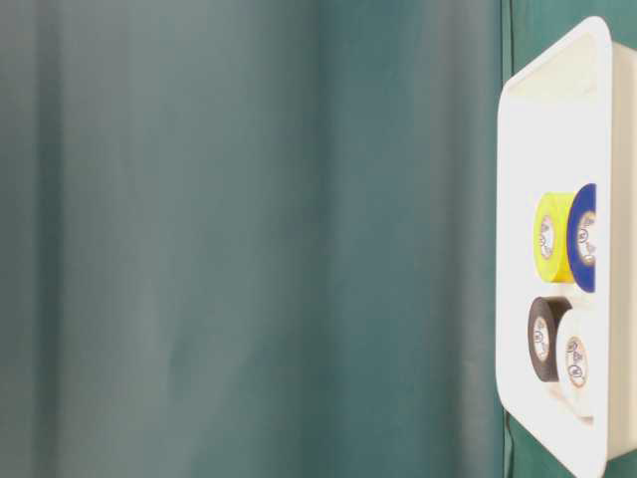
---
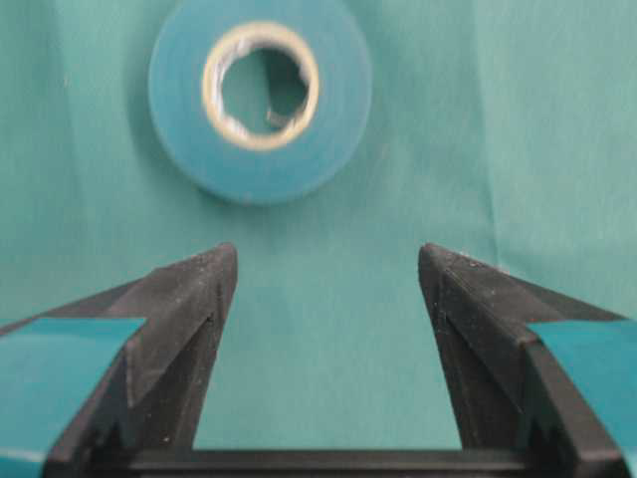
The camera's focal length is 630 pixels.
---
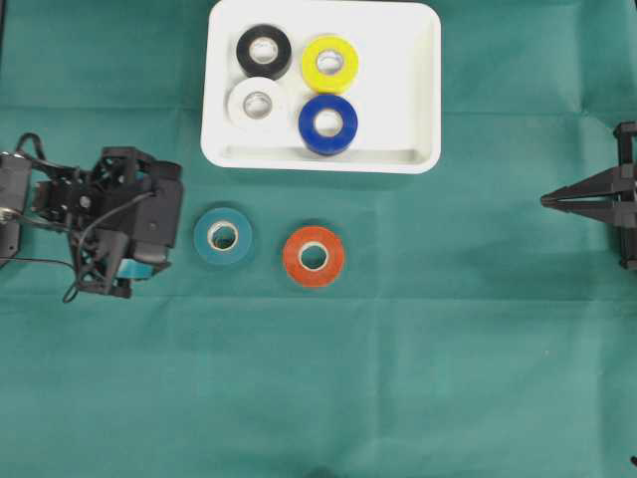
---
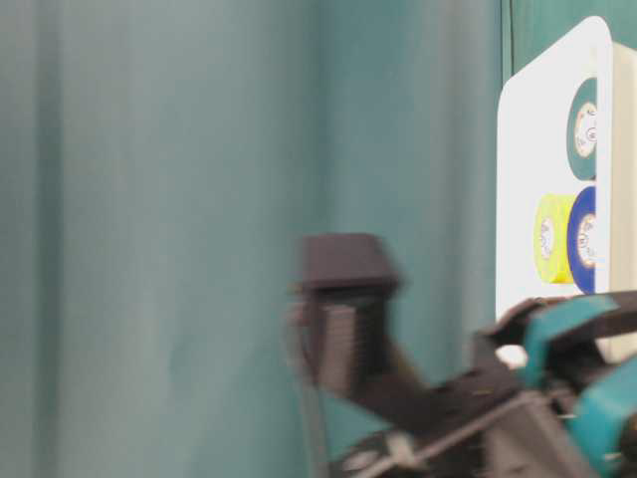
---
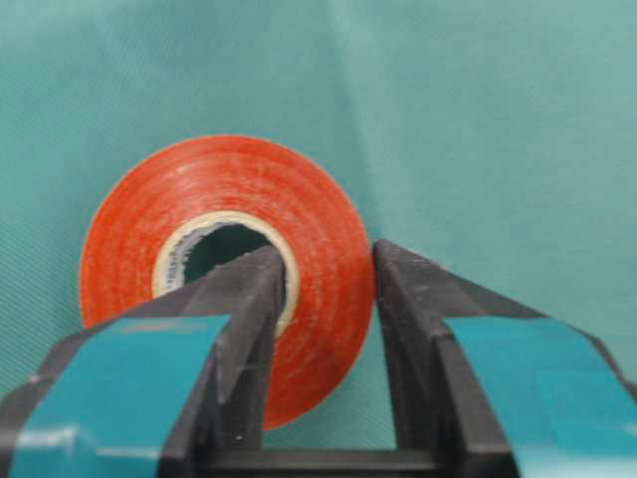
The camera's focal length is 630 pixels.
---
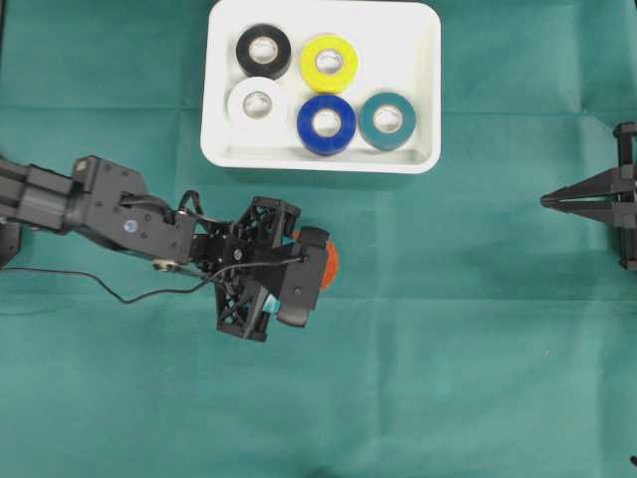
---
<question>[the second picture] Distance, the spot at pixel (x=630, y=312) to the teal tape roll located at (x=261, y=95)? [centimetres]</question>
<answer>~15.2 cm</answer>
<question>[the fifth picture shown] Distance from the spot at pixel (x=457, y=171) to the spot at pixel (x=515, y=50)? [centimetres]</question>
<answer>~3.9 cm</answer>
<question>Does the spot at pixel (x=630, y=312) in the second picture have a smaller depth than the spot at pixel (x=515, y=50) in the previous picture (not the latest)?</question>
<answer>No</answer>
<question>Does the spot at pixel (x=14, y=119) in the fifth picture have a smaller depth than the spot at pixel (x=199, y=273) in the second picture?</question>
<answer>No</answer>
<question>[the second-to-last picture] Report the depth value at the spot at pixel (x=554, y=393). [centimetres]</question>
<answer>~8.4 cm</answer>
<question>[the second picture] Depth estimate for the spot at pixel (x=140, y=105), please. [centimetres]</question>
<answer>~21.8 cm</answer>
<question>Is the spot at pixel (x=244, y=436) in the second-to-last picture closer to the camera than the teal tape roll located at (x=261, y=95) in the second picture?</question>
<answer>Yes</answer>
